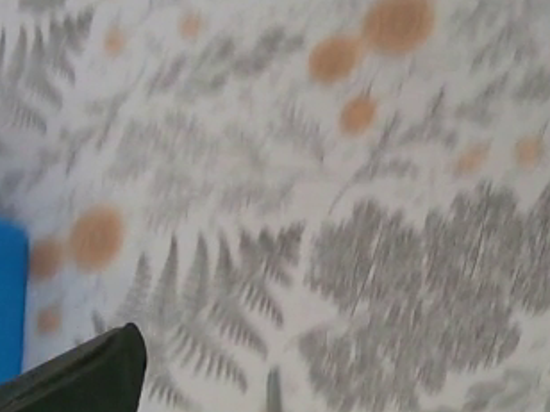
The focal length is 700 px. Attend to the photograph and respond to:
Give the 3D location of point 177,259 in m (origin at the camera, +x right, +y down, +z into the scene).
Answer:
(-0.053, 0.030, 0.399)

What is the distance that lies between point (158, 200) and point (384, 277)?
0.490 ft

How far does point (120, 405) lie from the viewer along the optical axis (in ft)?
0.46

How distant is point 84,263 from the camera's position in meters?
0.43

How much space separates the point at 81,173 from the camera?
0.45m

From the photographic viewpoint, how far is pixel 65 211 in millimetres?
451

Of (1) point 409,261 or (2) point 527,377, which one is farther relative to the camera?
(1) point 409,261

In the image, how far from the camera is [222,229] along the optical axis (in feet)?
1.28

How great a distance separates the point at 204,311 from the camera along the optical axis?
1.252ft

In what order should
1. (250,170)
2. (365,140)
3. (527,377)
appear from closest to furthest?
(527,377) → (365,140) → (250,170)

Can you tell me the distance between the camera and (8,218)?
473 millimetres

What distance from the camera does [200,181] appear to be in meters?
0.41

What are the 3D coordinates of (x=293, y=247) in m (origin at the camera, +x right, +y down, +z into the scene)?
(0.010, 0.022, 0.366)

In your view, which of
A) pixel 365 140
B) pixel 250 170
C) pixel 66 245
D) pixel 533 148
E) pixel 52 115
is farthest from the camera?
pixel 52 115

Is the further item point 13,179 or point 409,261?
point 13,179

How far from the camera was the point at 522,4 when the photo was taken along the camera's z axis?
344mm

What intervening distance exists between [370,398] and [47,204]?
0.25 meters

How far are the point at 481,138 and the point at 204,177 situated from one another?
0.518 feet

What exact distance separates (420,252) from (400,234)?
0.01 metres

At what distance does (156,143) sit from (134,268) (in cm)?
7.6

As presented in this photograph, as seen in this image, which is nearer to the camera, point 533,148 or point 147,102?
point 533,148

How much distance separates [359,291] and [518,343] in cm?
8.1

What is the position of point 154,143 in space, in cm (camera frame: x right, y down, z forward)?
(-7.0, -3.6, 43.2)
